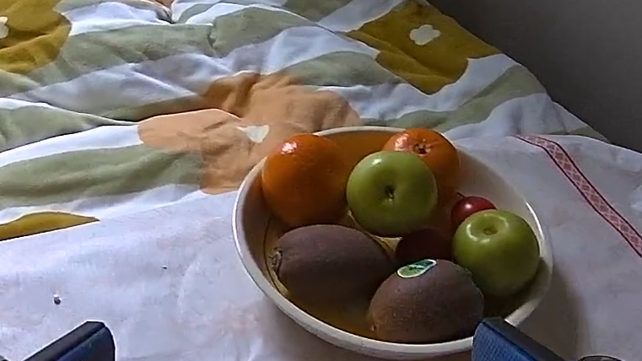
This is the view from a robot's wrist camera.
- For my lab report, what is the width of the brown kiwi located at (x=431, y=299), in centimetres? A rough figure will do. Reply in plain English.
- Something like 6 centimetres.
- How wide is the green apple located at (x=389, y=189), for grasping purposes, in centimetres? A rough figure will do. Reply in plain English.
- Looks like 5 centimetres.
- Looking at this photo, what's the depth of the brown kiwi located at (x=431, y=299), in centimetres? A rough figure will do. Reply in plain English.
- The camera is 32 centimetres from the brown kiwi located at (x=431, y=299).
- Range to the large orange located at (x=304, y=174), in centimetres? A rough figure will do. Reply in plain English.
- Around 39 centimetres.
